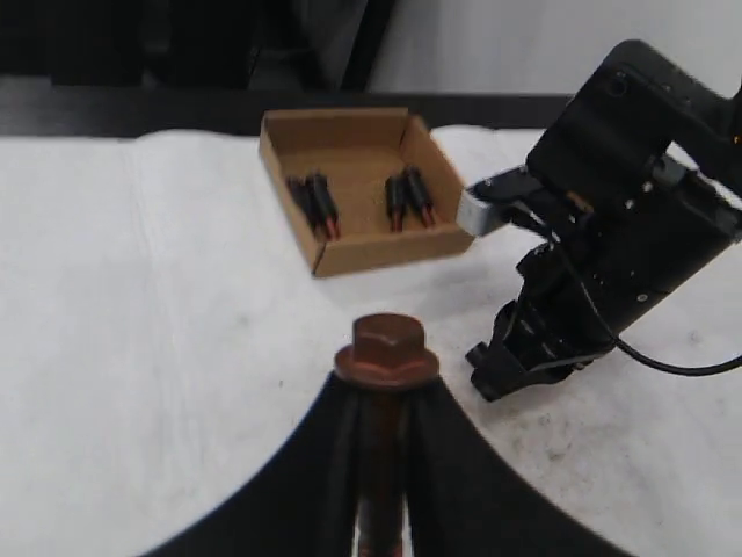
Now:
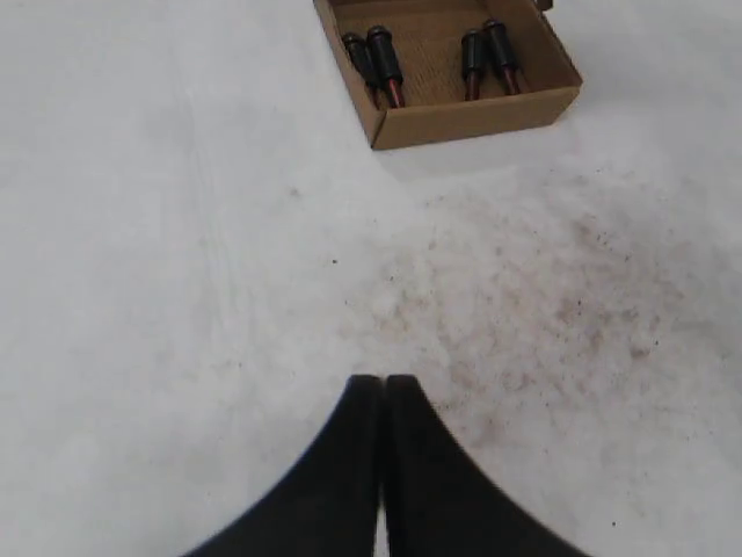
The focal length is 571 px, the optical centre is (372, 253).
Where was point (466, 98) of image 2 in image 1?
[391, 231]
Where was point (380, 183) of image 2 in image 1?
[320, 308]
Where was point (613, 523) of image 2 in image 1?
out of view
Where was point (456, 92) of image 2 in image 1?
[382, 226]
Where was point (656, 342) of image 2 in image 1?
[569, 446]
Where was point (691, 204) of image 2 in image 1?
hidden
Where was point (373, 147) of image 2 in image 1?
[314, 275]
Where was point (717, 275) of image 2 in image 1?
[613, 382]
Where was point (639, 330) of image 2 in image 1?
[555, 434]
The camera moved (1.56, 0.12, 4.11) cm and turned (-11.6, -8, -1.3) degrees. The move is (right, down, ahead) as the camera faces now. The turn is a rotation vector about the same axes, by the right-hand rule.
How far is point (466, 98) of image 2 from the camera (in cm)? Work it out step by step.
Match in image 1: (391, 231)
Lens distortion: small
With the camera's turn undone = (391, 231) rotated by (11.6, 8, 1.3) degrees = (476, 113)
Shift in y = 113 - 98 = 15 px
Pixels from centre = 113 - 253 = -140 px
Depth = (focal length * move down - pixels from centre * move ahead) / shift = (571 * 0.12 - (-140) * 4.11) / 15 = (68.52 - (-575.4)) / 15 = 643.92 / 15 = 42.9 cm
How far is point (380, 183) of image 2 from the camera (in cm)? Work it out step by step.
Match in image 1: (320, 308)
Lens distortion: small
With the camera's turn undone = (320, 308) rotated by (11.6, 8, 1.3) degrees = (400, 192)
Shift in x = 400 - 380 = 20 px
Pixels from centre = 400 - 372 = 28 px
Depth = (focal length * move right - pixels from centre * move ahead) / shift = (571 * 1.56 - 28 * 4.11) / 20 = (890.76 - 115.08) / 20 = 775.68 / 20 = 38.8 cm
